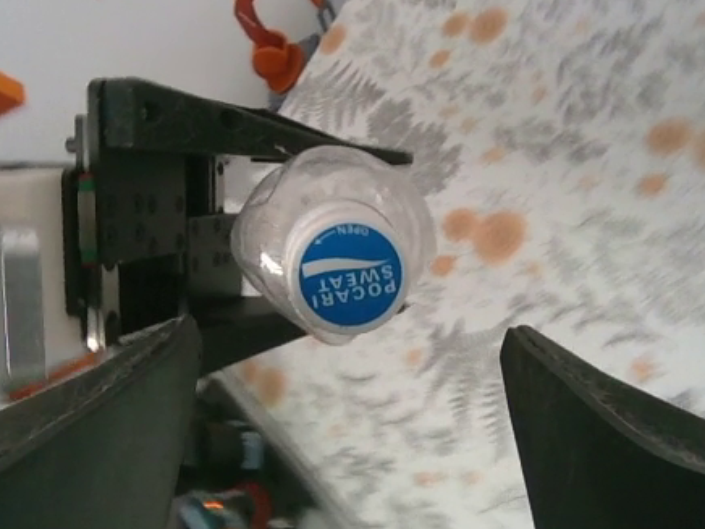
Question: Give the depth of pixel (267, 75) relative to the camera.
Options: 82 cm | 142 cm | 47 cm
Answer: 82 cm

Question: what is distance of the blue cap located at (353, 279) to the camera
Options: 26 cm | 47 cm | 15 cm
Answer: 15 cm

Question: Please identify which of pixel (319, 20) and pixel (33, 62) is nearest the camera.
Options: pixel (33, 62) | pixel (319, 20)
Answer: pixel (33, 62)

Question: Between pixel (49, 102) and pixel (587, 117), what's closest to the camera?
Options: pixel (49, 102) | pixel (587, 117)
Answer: pixel (587, 117)

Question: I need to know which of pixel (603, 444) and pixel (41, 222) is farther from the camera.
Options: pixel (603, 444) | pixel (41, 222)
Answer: pixel (41, 222)

